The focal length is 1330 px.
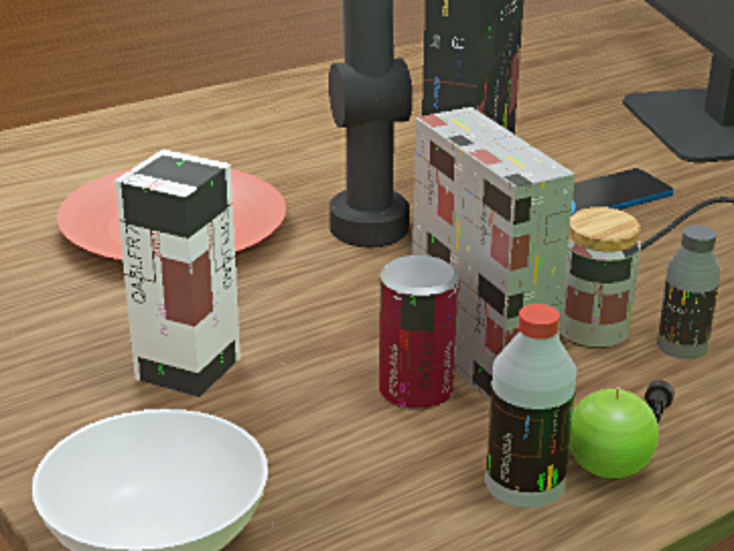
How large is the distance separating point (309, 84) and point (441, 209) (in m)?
0.720

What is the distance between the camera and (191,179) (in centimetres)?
110.5

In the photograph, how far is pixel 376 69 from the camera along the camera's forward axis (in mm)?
1347

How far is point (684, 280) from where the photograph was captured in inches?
47.02

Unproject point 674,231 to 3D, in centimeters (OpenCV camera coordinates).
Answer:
(34.1, -4.9, 146.3)

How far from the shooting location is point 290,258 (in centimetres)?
140.0

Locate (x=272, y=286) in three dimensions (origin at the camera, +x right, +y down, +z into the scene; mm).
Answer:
(-94, 11, 1346)

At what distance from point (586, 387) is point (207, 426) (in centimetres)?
35.1

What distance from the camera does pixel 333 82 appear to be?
1.376 meters

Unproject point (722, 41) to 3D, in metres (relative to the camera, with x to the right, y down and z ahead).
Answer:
(0.448, -0.295, 1.664)

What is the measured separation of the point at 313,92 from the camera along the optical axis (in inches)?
71.53

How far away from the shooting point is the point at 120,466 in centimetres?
104.7

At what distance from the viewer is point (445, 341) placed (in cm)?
112.7

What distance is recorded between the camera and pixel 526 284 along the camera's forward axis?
1100 millimetres

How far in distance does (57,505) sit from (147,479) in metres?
0.080
